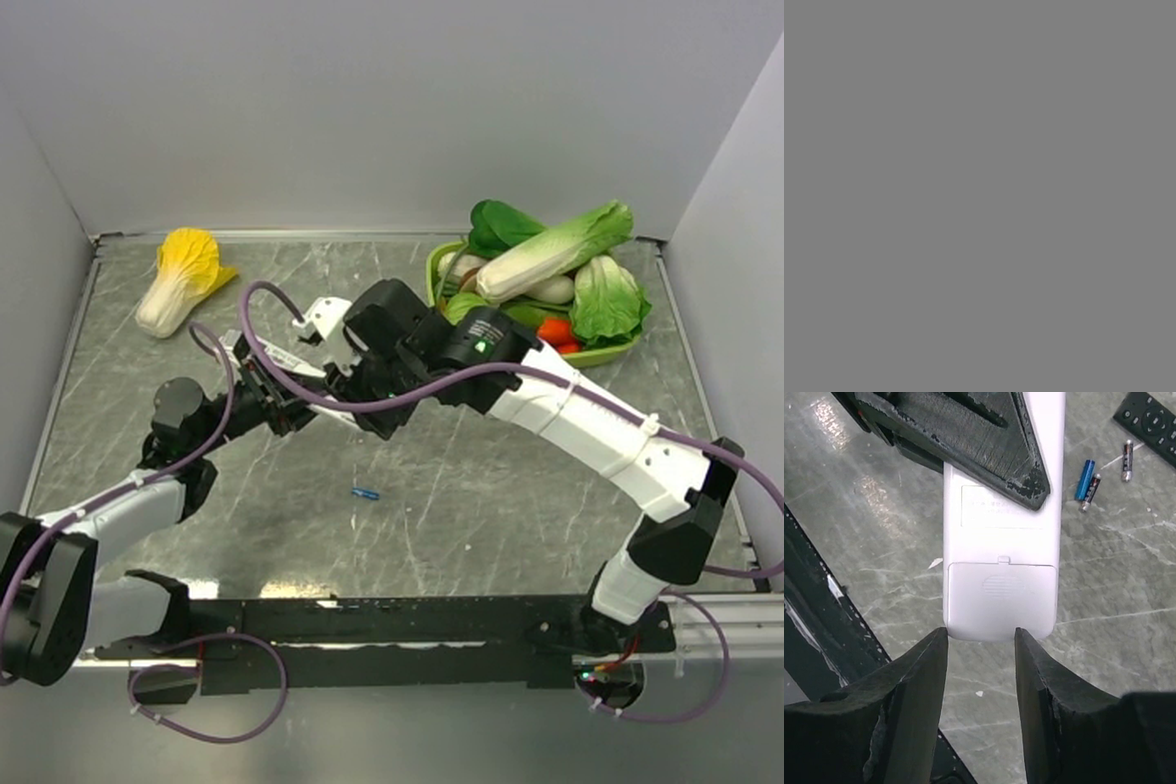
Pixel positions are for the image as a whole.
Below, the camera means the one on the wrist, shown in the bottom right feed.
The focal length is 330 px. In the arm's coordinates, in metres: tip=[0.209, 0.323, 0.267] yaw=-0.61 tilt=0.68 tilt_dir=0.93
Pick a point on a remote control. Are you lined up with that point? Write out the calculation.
Remote control: pixel (1002, 545)
Spot straight below the gripper: (979, 629)
Offset right in the image ≈ 0.011 m
Offset up in the image ≈ 0.039 m
Image right, in the arm's axes = (cos(yaw), sin(yaw)) = (cos(-0.61), sin(-0.61)) = (0.820, -0.573)
Image up, in the arm's axes = (-sin(yaw), cos(yaw)) = (0.573, 0.820)
Move = offset right × image right + offset up × image up = 0.011 × (0.820, -0.573) + 0.039 × (0.573, 0.820) = (0.031, 0.026) m
Goal = tip + move = (0.209, 0.323) + (0.031, 0.026) = (0.240, 0.349) m
Length of the move = √(0.031² + 0.026²) = 0.040 m
Lined up (within 0.02 m)? 0.040 ≥ 0.02, so no
